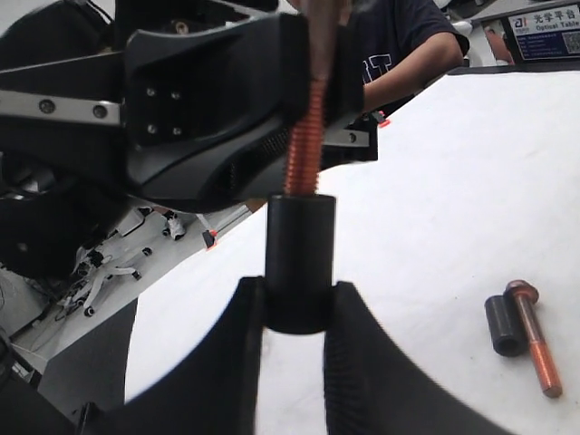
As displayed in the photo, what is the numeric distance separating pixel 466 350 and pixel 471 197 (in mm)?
177

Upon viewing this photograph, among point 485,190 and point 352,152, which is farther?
point 485,190

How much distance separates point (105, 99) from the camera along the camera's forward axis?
0.142 metres

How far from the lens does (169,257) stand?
3521 millimetres

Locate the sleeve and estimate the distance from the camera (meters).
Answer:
(299, 263), 0.117 meters

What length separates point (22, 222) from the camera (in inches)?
7.82

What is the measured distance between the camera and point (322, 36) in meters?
0.112

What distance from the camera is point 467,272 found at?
341mm

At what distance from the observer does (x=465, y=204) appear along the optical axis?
41.7 centimetres

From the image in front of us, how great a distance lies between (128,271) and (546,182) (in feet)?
12.005

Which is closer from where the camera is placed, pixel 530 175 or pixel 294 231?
pixel 294 231

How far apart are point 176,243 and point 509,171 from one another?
3.544 metres

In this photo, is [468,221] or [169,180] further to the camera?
[468,221]

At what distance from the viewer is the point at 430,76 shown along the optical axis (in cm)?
80.4

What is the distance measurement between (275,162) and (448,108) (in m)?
0.543

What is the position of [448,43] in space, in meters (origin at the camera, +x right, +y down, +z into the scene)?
(0.269, -0.270, 0.785)

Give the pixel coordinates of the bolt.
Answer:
(305, 136)

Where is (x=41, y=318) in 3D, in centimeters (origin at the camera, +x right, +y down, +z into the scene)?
(-226.7, 107.7, 402.7)

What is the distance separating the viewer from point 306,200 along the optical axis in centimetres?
11.8
